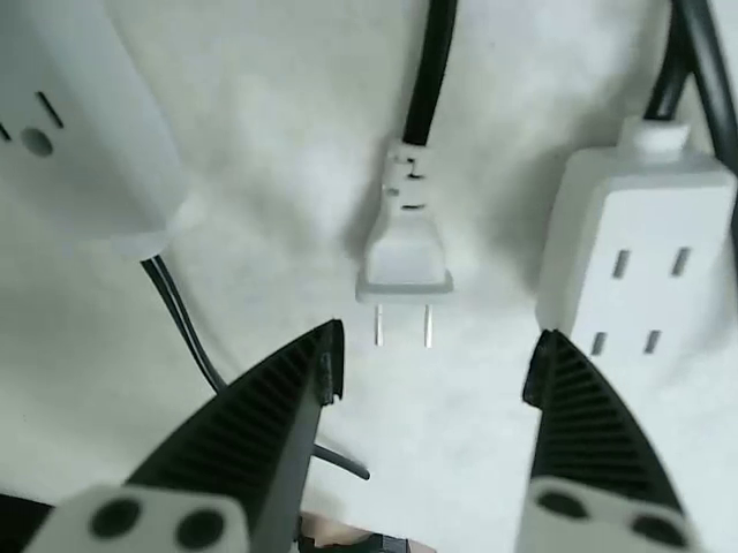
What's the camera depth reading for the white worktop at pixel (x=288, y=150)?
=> Looks like 121 millimeters.
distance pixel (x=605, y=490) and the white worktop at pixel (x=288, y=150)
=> That's roughly 91 millimeters.
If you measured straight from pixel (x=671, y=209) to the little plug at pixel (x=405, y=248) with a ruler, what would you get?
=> They're about 56 millimeters apart.
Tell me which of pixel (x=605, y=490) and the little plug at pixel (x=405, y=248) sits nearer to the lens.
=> That would be pixel (x=605, y=490).
